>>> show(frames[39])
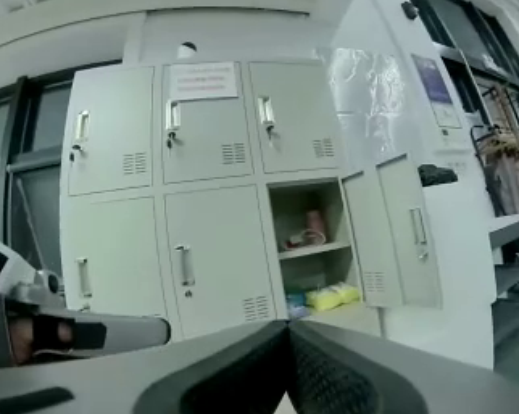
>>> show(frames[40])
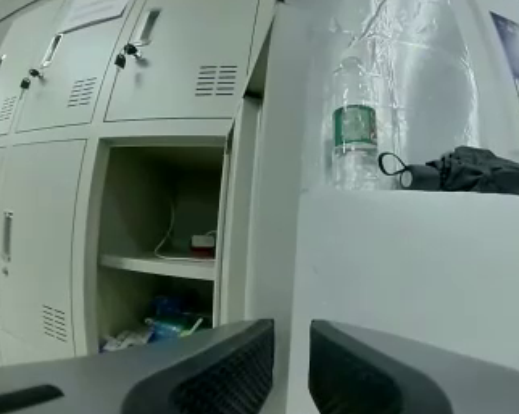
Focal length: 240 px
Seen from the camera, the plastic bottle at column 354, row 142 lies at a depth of 29 centimetres.
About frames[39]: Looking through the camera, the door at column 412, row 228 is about 56 centimetres away.
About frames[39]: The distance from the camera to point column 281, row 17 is 143 centimetres.
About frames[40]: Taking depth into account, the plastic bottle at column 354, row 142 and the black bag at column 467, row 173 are 18 centimetres apart.
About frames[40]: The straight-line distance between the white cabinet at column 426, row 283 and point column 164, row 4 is 70 centimetres.
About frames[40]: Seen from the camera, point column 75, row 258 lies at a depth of 38 centimetres.
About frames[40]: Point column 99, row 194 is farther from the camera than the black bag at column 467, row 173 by 14 centimetres.
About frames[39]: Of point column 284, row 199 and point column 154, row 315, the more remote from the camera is point column 284, row 199.
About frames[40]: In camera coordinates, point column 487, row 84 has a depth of 73 centimetres.
